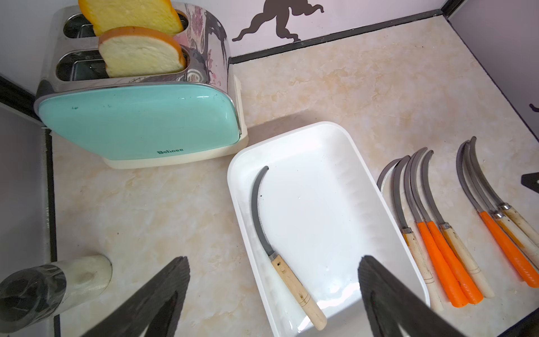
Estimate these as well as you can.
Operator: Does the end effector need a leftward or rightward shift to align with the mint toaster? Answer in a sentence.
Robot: Relative to the gripper, the mint toaster is on the left.
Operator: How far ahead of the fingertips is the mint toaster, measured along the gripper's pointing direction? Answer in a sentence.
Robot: The fingertips would draw even with the mint toaster after a forward move of 7.2 in.
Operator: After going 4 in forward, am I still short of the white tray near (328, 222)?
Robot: Yes.
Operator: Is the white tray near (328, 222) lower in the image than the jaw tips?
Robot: No.
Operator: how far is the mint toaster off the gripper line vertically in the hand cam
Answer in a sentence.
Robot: In the gripper frame, the vertical correction needed to align with the mint toaster is 0.8 in up.
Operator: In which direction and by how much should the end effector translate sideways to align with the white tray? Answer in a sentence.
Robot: The left-right offset of the white tray with respect to the end effector is 4.6 in to the right.
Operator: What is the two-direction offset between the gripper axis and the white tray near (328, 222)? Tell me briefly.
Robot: Shift 4.6 in to the right and 7.4 in down.
